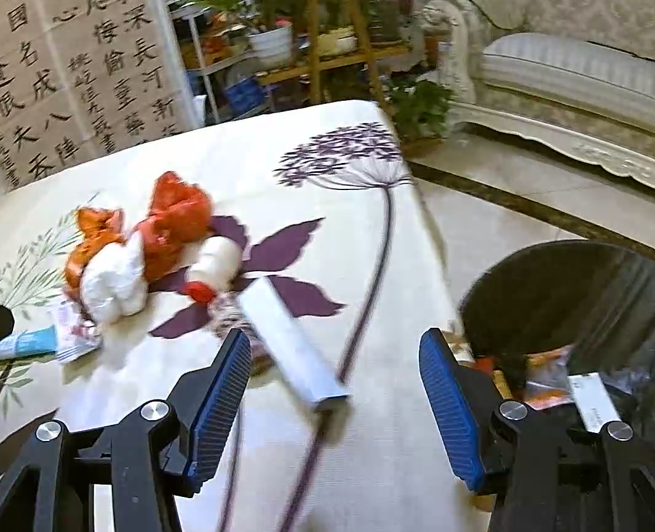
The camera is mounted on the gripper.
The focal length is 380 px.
The camera is separated from the bin located at 612,339 by 27.6 centimetres.
The camera is separated from point 170,30 by 88.0 centimetres.
The camera is separated from point 317,256 by 23.0 centimetres.
The camera is separated from point 36,369 by 19.5 centimetres.
The camera is separated from point 155,234 by 23.5 centimetres.
